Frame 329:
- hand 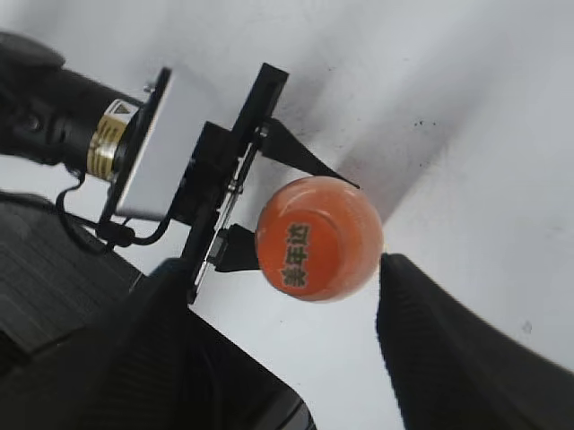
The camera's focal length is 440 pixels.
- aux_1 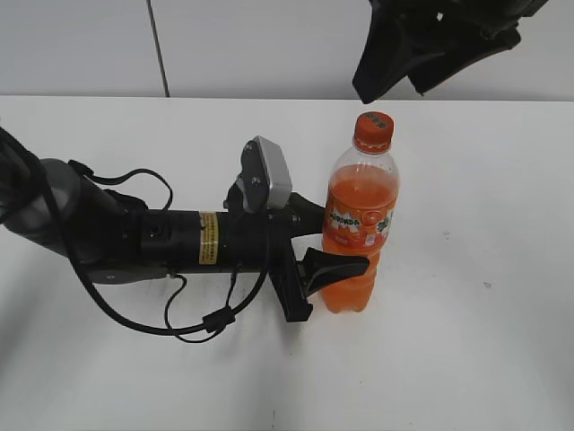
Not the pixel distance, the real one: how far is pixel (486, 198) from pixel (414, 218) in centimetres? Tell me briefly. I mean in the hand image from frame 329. roughly 6.1 centimeters
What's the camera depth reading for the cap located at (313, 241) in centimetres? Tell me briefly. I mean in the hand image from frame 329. Close to 15.4 centimeters.
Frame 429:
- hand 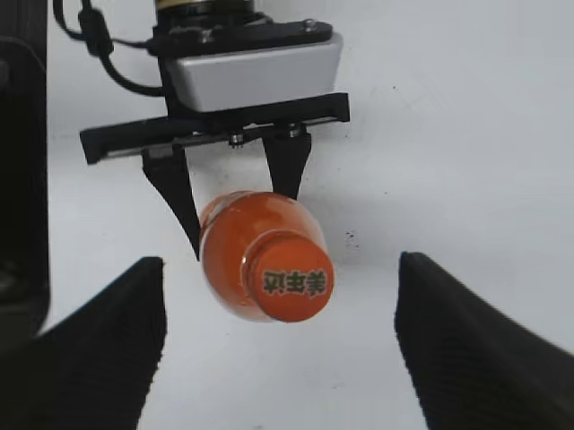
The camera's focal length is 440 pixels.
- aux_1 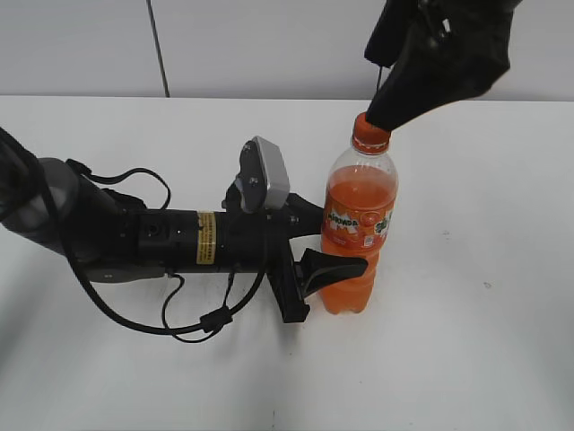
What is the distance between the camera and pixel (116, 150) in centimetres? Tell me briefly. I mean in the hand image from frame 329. Estimated at 26.9 centimeters.
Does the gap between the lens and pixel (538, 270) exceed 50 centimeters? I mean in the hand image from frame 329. no
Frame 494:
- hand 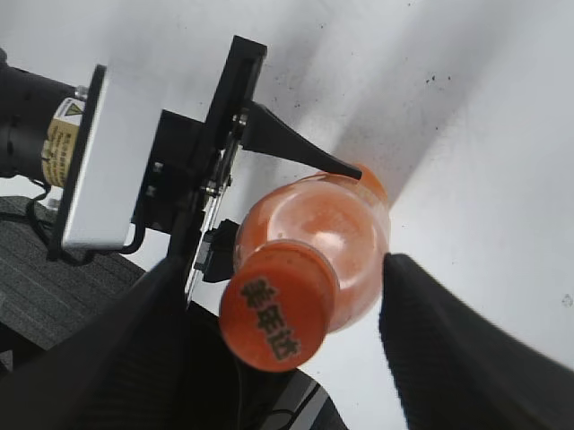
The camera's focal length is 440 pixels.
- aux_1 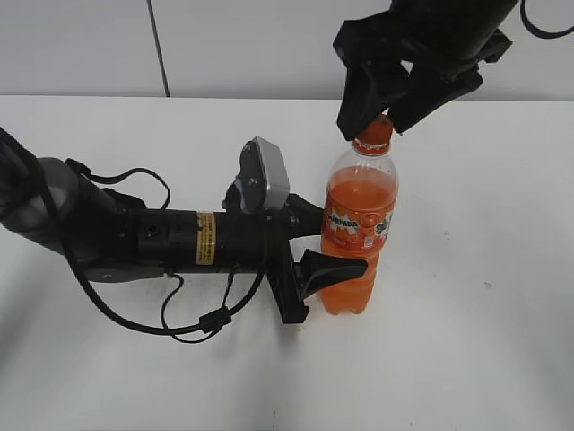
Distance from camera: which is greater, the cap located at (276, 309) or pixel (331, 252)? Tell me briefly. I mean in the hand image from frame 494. Probably pixel (331, 252).
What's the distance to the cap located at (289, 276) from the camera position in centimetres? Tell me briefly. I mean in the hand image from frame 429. Somewhere near 15.4 centimeters.
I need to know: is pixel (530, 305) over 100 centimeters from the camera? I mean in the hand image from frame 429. no
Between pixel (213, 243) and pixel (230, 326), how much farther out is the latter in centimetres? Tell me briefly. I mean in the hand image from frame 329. Around 11.9 centimeters, I think.
